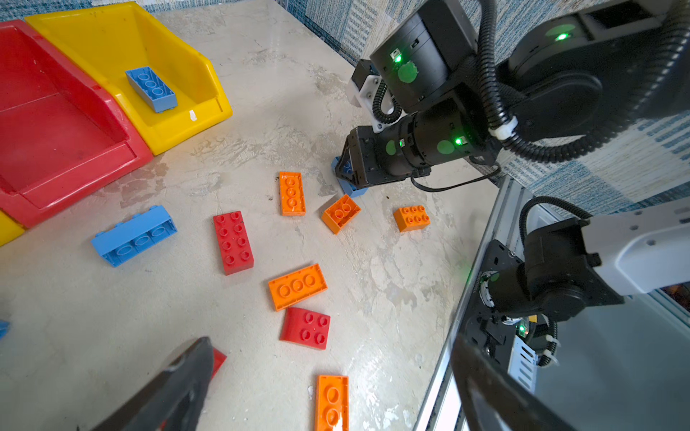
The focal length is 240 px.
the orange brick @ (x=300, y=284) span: 6.3 cm
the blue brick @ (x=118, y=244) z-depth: 22.7 cm
